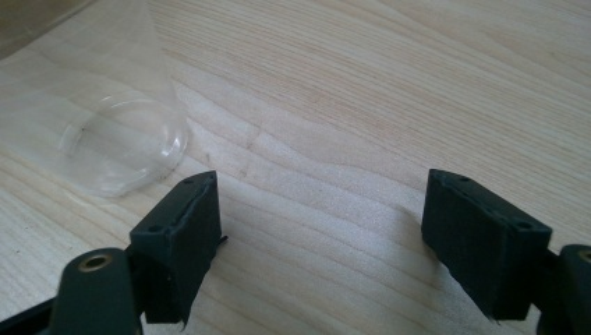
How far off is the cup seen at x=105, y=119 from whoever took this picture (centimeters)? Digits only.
12.9
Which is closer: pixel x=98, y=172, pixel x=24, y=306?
pixel x=24, y=306
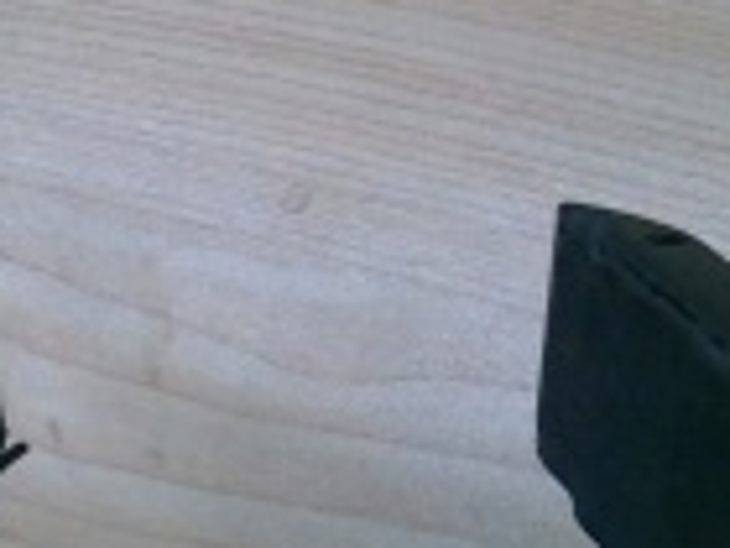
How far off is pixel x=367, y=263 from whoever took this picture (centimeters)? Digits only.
17.8
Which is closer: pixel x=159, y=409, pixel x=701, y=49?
pixel x=159, y=409
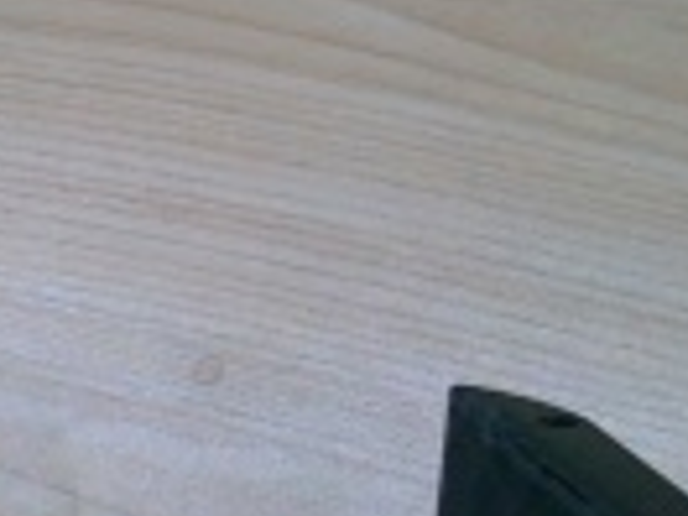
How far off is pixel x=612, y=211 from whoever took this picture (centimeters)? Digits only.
19.3
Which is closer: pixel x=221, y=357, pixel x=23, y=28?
pixel x=221, y=357
